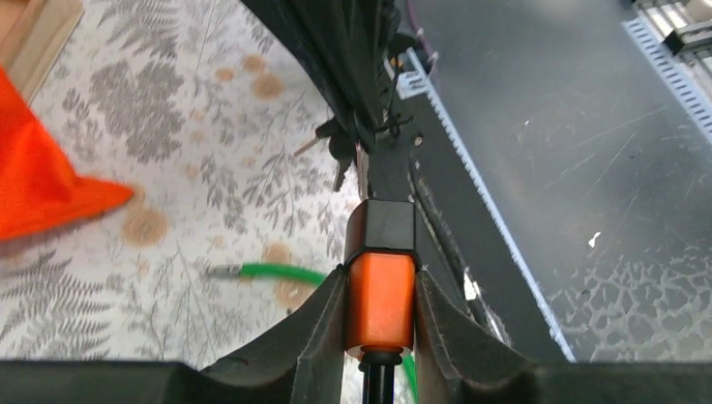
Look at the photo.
the spot at x=663, y=353 depth (from camera):
0.44 m
distance camera to the spot at x=474, y=155:
0.54 m
depth to the spot at x=521, y=88:
0.59 m
farther object (the spot at x=374, y=186 | the spot at x=423, y=55):
The spot at x=423, y=55
